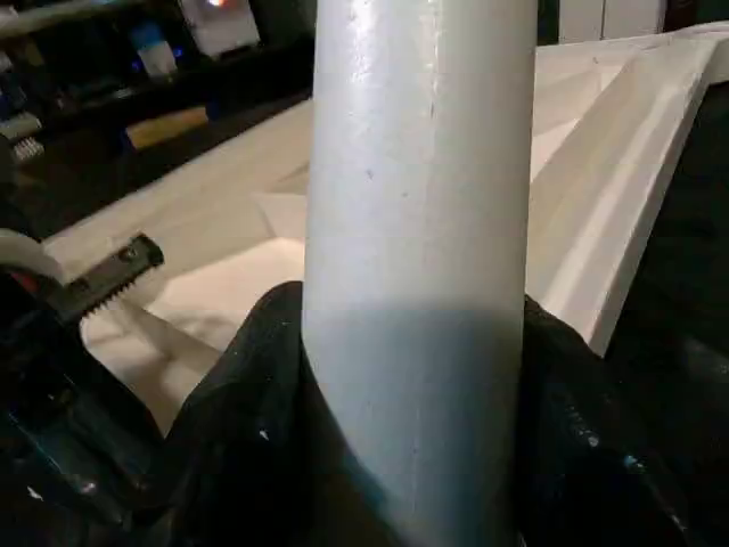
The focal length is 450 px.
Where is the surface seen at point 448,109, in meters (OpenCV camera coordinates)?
(0.013, -0.026, 0.071)

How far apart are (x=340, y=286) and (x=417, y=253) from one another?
0.014 meters

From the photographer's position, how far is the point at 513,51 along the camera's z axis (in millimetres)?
74

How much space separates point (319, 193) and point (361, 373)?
0.105ft

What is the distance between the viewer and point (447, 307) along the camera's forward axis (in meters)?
0.071

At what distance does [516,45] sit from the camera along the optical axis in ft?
0.244

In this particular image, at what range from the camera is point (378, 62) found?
0.072 metres

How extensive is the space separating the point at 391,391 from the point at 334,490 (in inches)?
0.79

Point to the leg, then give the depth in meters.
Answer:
(422, 205), 0.071 meters

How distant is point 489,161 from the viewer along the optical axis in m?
0.073

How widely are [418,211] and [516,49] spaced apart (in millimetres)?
32

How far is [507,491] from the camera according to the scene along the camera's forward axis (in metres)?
0.078

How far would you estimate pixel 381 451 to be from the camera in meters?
0.072

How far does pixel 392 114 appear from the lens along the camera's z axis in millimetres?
72

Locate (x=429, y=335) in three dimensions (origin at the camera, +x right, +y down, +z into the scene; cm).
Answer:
(1.0, 0.9, 7.1)
